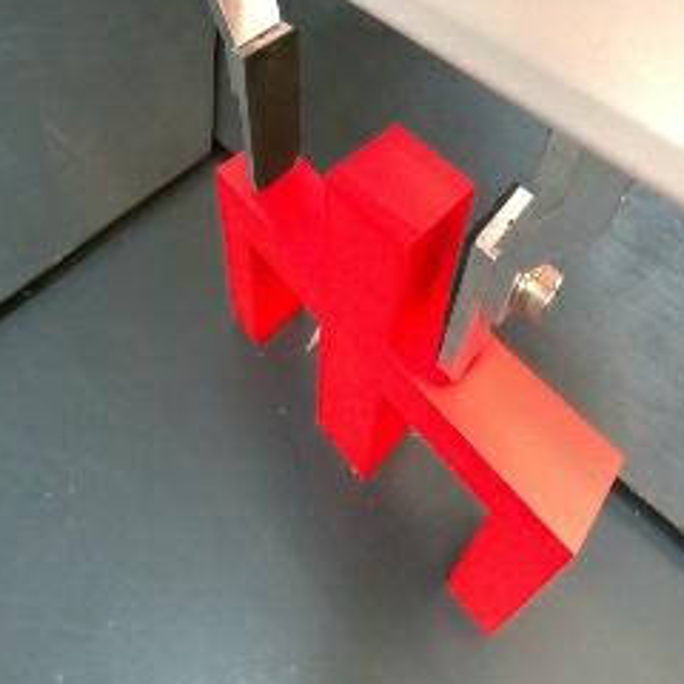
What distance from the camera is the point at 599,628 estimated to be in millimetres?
171

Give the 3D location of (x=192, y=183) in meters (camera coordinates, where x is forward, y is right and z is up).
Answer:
(0.274, -0.093, 0.074)

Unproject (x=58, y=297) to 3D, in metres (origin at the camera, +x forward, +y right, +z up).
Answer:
(0.224, -0.146, 0.017)

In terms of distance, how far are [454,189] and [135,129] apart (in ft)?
0.67

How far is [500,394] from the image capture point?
134 mm

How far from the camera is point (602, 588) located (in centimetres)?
17.8

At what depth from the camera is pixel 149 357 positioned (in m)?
0.21

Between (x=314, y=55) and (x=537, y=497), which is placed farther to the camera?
(x=314, y=55)

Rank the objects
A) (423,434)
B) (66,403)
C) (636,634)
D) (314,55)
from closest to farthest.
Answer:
(423,434), (636,634), (66,403), (314,55)

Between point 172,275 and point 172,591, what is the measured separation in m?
0.12

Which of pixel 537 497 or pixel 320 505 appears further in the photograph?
pixel 320 505

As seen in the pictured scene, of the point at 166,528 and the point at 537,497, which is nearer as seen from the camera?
the point at 537,497

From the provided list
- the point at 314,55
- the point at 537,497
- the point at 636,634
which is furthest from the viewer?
the point at 314,55

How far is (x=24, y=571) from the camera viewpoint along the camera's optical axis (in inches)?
6.38

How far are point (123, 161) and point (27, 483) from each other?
139mm

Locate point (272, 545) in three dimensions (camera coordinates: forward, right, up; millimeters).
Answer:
(175, -28, -60)

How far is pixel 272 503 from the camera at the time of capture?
0.18m

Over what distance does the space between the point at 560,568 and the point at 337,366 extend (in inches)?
3.34

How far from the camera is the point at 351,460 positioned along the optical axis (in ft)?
0.63

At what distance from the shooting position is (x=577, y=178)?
0.281ft

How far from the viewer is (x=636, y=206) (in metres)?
0.19

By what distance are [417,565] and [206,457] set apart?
0.09 meters

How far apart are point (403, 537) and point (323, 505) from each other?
3.4 cm
